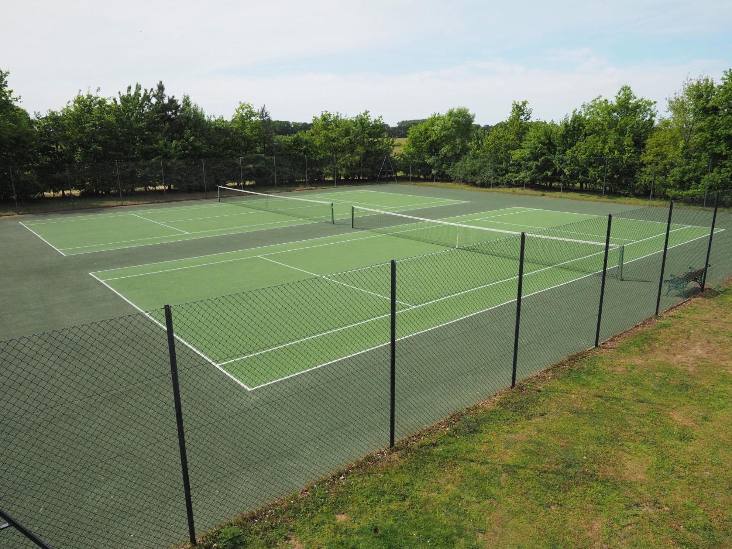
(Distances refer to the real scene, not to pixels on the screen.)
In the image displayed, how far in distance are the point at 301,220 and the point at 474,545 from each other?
75.0 feet

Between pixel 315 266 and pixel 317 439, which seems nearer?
pixel 317 439

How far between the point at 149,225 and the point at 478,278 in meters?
18.4

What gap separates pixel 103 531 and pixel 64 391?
4.27 m

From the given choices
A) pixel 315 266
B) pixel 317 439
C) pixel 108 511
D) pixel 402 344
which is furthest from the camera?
pixel 315 266

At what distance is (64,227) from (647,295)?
2673 centimetres

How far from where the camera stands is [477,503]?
5717mm

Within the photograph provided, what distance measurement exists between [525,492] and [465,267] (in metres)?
11.6

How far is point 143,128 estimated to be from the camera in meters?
37.4

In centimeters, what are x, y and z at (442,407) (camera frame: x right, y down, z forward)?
(127, 221, 806)

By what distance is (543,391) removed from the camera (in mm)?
8361

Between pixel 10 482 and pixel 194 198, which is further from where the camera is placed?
pixel 194 198

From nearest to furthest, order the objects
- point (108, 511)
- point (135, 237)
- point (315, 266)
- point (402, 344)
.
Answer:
1. point (108, 511)
2. point (402, 344)
3. point (315, 266)
4. point (135, 237)

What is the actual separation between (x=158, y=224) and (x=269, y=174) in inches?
711

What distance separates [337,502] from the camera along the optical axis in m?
5.80

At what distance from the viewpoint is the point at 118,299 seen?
1385 cm

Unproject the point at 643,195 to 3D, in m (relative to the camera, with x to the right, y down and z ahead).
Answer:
(20.97, -5.96, 36.69)

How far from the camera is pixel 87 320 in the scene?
12209mm

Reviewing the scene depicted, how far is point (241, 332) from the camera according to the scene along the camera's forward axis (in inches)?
456

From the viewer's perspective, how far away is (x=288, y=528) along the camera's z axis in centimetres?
541

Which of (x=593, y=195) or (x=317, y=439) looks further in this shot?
(x=593, y=195)

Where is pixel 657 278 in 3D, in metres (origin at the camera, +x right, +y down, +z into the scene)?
(9.27, 0.14, 15.47)

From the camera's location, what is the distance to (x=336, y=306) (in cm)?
1323
